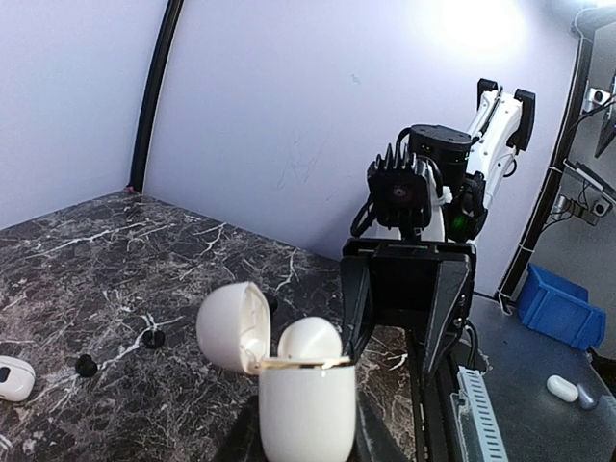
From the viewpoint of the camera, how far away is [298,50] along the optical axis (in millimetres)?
673

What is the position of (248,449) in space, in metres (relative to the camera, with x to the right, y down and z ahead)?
(-0.012, 0.052, 0.067)

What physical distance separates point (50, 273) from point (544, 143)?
38.85 inches

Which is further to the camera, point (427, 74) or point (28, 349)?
point (427, 74)

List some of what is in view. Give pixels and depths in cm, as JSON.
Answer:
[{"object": "case", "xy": [306, 404], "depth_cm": 5.5}]

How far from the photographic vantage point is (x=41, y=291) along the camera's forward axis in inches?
13.33

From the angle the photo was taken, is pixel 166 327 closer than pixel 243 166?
Yes

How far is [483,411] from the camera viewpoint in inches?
13.70

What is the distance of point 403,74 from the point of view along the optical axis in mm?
639

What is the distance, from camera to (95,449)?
0.195 meters

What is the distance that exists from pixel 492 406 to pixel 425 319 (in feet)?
0.898

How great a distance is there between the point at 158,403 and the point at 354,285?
22.0cm

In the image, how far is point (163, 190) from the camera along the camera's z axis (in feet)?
2.801

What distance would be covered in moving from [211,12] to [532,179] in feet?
2.894

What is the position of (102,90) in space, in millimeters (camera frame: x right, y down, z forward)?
(-443, -317, 603)

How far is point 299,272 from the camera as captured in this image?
613 mm

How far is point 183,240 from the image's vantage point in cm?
60.4
